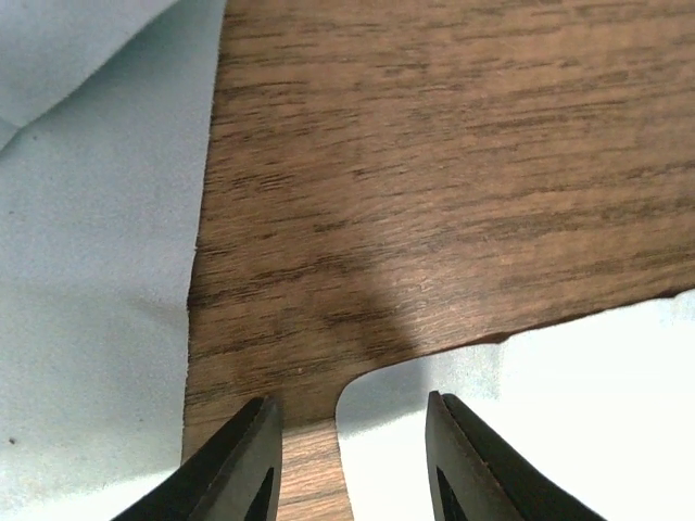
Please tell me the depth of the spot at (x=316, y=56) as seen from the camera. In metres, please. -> Approx. 0.078 m
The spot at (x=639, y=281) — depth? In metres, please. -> Approx. 0.106 m
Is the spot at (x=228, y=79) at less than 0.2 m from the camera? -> Yes
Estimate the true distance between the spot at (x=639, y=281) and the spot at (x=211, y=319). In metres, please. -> Approx. 0.103 m
